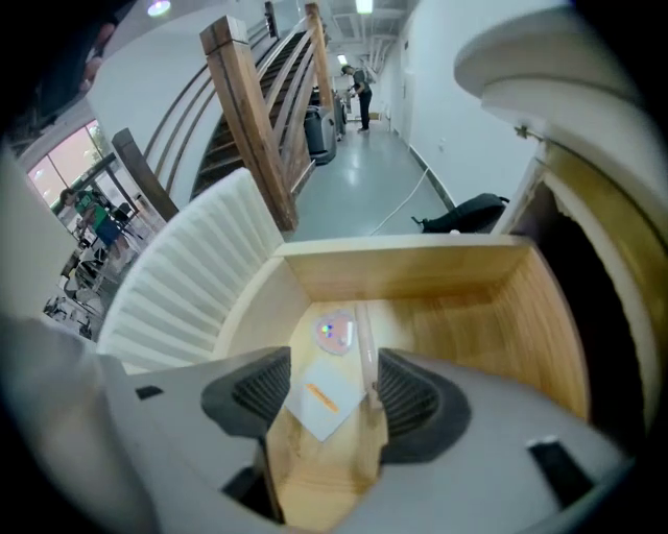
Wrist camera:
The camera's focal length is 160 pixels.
Input: Answer this for the image: the spot at pixel (454, 184) closer to the camera than the spot at pixel (288, 160)?
Output: Yes.
Input: From the camera's point of view, which is nearer: the spot at pixel (205, 186) or the spot at pixel (451, 200)? Reply in plain English.
Output: Of the spot at pixel (205, 186) and the spot at pixel (451, 200), the one in front from the camera's view is the spot at pixel (451, 200).
Input: What's the camera depth reading for the spot at pixel (403, 158), in centimeters? Reply in plain English.
Output: In camera coordinates, the spot at pixel (403, 158) has a depth of 186.4 centimeters.
Input: So how far away from us is the spot at pixel (327, 142) in this picture, in centimeters? Reply in plain English.
Output: The spot at pixel (327, 142) appears at a camera distance of 170.4 centimeters.
Input: Where along the depth axis is the spot at pixel (466, 168), counting from the camera, in centimeters? Reply in plain English.
Output: The spot at pixel (466, 168) has a depth from the camera of 78.2 centimeters.
